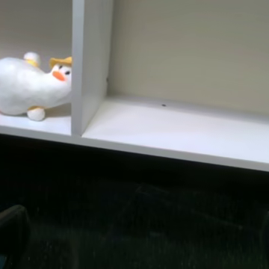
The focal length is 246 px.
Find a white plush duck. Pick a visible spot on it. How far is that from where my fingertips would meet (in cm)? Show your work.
Where the fingertips would meet: pixel (146, 212), depth ≈ 9.9 cm
White plush duck: pixel (24, 85), depth ≈ 31.1 cm
Forward = object depth − fingertip depth = 31.1 − 9.9 = 21.2 cm
Right of the fingertips ≈ -15.6 cm
Down from the fingertips ≈ -9.6 cm
Straight-line distance = √(forward² + right² + down²) = √(21.2² + (-15.6)² + (-9.6)²) = 28.0 cm
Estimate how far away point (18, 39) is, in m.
0.414
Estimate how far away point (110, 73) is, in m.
0.472
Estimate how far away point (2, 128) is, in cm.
30.4
